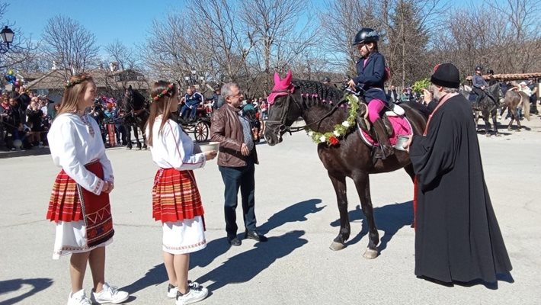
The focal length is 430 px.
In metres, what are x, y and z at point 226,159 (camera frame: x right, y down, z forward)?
(-0.53, 0.09, 5.18)

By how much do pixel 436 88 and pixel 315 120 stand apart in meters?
1.51

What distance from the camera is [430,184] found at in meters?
3.87

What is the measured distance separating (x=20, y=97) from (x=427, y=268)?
17.4 m

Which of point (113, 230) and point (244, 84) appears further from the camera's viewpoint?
point (244, 84)

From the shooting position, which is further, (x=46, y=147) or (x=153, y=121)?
(x=46, y=147)

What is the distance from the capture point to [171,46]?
107 feet

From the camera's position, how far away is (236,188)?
5230 millimetres

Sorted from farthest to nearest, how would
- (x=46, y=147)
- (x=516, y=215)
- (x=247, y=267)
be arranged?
(x=46, y=147), (x=516, y=215), (x=247, y=267)

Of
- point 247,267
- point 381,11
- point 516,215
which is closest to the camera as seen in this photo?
point 247,267

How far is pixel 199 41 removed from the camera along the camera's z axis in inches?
1182

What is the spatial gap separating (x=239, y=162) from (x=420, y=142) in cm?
215

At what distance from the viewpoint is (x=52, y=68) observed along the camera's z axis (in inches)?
1330

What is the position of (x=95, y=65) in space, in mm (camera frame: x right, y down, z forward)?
(-13268, -6562, 32438)

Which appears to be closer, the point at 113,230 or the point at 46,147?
the point at 113,230

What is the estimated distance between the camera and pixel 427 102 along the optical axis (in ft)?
20.7

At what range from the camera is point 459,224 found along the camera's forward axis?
3.80 metres

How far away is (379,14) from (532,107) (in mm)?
10571

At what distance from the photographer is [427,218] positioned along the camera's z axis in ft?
13.0

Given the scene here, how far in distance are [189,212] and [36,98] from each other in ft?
57.1

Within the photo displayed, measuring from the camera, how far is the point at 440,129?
12.2ft

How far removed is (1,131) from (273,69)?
53.8 feet

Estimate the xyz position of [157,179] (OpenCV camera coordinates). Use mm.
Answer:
(-987, 236, 3729)
